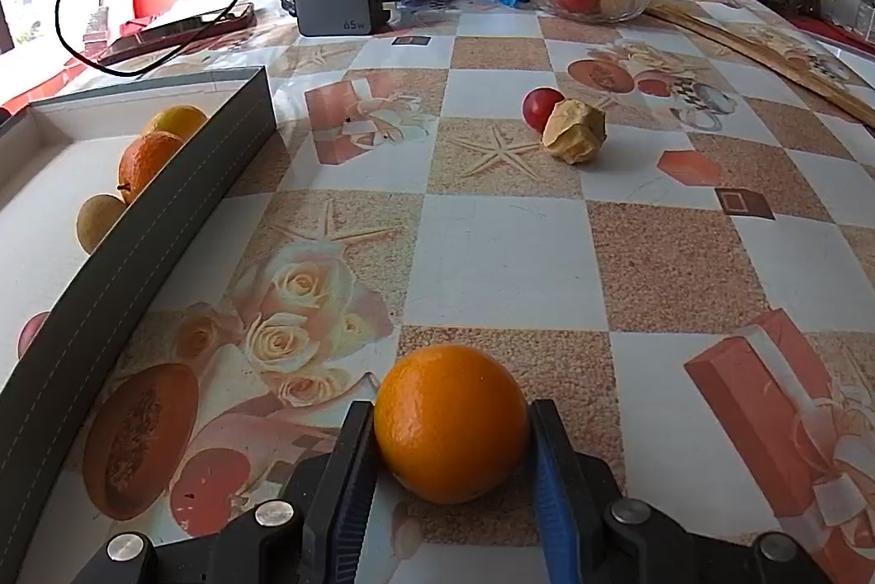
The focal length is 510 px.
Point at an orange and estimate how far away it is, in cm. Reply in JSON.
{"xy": [451, 410], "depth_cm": 9.8}
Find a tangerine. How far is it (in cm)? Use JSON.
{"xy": [153, 149], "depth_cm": 16.5}
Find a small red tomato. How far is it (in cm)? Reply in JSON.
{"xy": [537, 105], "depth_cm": 21.5}
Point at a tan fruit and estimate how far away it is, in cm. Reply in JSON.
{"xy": [97, 216], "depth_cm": 15.9}
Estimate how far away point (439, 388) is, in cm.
10.0
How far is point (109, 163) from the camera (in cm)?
22.9
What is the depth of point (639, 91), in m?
0.264
